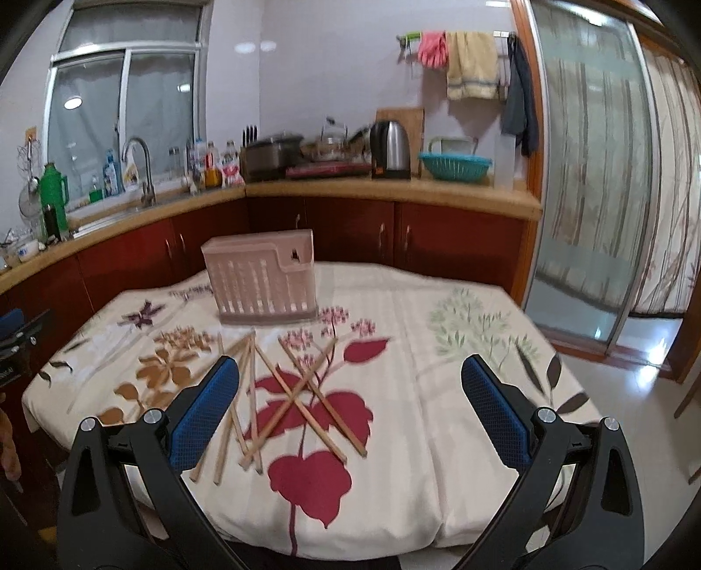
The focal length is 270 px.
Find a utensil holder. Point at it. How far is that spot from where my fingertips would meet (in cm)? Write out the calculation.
Where the fingertips would meet: pixel (353, 356), depth ≈ 12.9 cm
Utensil holder: pixel (261, 283), depth ≈ 42.0 cm
Ahead = object depth - fingertip depth = 42.0 - 12.9 = 29.1 cm
Right of the fingertips ≈ -14.6 cm
Down from the fingertips ≈ -3.5 cm
Total distance = sqrt(ahead^2 + right^2 + down^2) = sqrt(29.1^2 + (-14.6)^2 + (-3.5)^2) = 32.7 cm
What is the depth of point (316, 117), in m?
1.38
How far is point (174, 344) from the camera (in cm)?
39.5
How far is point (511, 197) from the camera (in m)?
0.62
